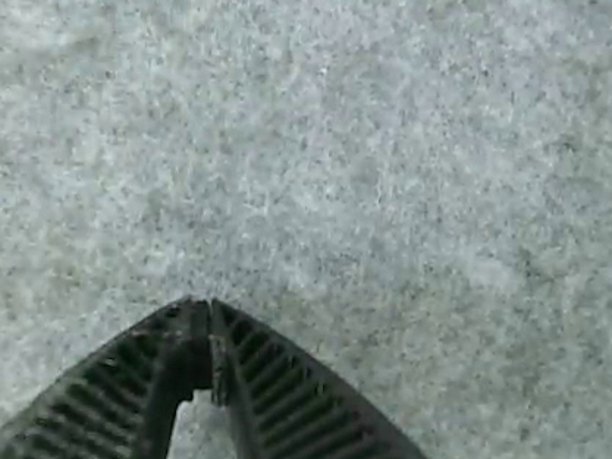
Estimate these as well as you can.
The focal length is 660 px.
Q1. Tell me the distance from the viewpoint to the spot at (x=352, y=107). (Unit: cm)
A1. Depth: 17.3 centimetres.

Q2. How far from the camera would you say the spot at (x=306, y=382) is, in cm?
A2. Somewhere near 11.0 centimetres.

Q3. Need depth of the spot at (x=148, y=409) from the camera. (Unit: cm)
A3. Looks like 10.2 centimetres.

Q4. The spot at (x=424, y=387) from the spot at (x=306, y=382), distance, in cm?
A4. Estimated: 6.7 centimetres.

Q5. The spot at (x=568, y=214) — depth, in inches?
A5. Estimated at 6.8 inches.

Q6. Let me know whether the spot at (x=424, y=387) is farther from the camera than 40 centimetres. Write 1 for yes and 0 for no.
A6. 0

